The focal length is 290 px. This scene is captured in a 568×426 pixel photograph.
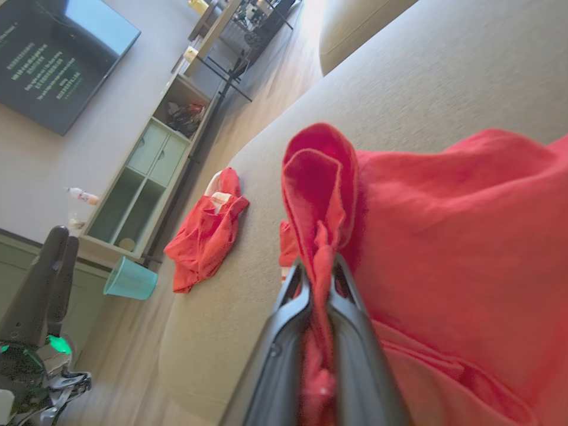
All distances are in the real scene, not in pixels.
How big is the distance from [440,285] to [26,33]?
313.7 cm

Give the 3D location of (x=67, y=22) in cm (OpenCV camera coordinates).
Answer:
(-166.1, -146.3, 245.0)

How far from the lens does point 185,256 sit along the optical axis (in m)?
0.443

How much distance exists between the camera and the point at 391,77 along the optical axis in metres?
0.296

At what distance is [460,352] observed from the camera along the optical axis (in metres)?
0.109

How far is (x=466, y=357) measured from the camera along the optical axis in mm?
107

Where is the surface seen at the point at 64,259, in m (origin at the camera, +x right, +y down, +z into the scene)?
(-0.170, 0.036, 0.238)

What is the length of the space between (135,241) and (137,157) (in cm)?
60.4

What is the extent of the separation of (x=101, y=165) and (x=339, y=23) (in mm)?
2339

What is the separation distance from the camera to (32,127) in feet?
7.224

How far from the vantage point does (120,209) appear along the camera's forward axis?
219.5cm

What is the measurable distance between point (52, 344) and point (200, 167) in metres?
2.487

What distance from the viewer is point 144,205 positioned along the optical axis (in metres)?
2.303

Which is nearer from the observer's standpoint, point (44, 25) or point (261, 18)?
point (44, 25)

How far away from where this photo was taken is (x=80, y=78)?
7.889 ft

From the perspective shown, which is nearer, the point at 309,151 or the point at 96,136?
the point at 309,151

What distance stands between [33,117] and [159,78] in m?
1.105

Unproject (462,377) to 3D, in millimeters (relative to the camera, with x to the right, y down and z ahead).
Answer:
(72, 66, 106)

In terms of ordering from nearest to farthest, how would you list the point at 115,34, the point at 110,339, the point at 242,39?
the point at 110,339 → the point at 115,34 → the point at 242,39

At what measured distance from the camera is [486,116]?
0.188m

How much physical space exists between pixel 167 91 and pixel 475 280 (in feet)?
9.817

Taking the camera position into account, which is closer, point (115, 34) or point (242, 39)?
point (115, 34)

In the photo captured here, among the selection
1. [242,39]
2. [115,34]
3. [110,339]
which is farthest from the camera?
[242,39]
